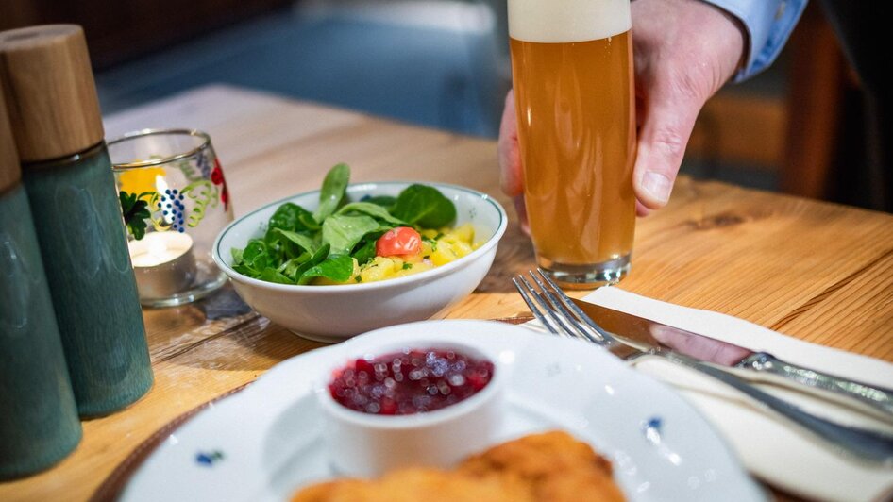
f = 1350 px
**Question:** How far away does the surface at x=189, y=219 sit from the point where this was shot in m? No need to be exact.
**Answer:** 0.67

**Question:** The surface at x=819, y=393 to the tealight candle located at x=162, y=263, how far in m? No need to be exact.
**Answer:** 0.32

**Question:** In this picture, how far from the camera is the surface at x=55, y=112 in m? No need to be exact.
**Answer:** 0.51

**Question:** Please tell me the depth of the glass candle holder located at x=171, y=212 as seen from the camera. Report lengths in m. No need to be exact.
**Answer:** 0.66

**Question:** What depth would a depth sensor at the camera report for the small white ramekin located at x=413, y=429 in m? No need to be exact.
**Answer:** 0.49

